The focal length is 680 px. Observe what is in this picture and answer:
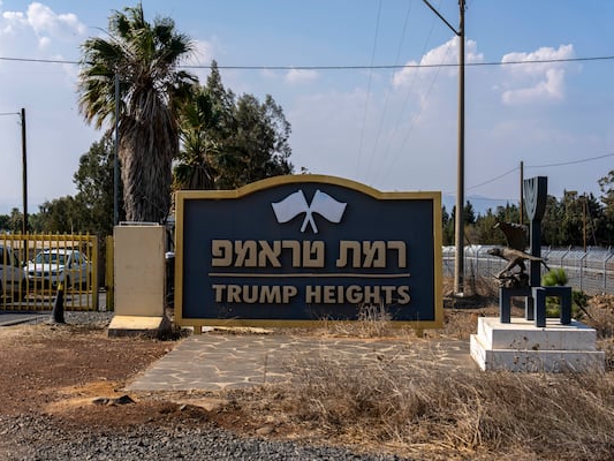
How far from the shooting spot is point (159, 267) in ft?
40.4

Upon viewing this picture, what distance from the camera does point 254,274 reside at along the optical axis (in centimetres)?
1201

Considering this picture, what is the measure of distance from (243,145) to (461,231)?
12952 millimetres

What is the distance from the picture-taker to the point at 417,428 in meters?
5.89

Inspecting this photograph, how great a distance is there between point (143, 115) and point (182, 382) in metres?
10.9

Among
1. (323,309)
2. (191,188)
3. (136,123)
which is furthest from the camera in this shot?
(191,188)

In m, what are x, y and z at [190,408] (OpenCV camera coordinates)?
(-1.15, 1.76, 6.69)

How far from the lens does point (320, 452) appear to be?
5536 mm

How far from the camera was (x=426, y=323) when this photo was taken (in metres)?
11.8

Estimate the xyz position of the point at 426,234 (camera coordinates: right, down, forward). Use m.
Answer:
(2.12, 0.07, 12.00)

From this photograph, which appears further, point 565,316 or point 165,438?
point 565,316

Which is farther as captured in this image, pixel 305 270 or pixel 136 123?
pixel 136 123

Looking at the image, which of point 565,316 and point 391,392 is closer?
point 391,392

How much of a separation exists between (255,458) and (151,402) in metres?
2.03

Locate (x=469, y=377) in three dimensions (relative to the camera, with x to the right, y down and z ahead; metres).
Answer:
(1.57, 1.42, 6.56)

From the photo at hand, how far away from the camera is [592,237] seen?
68.6m

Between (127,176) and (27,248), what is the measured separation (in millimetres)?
3093

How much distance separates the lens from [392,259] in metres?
12.0

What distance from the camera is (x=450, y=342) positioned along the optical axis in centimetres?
1122

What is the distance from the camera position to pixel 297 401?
662 cm

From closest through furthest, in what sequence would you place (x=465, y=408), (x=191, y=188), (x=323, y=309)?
(x=465, y=408) < (x=323, y=309) < (x=191, y=188)

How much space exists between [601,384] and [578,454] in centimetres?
124

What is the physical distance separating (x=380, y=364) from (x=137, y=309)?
5517 mm
